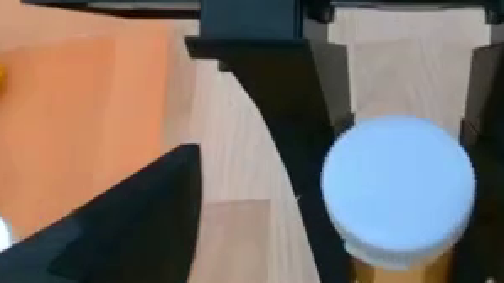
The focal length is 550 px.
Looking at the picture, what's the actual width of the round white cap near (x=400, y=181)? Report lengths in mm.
Roughly 25 mm.
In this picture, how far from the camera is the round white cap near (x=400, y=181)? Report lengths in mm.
94 mm.
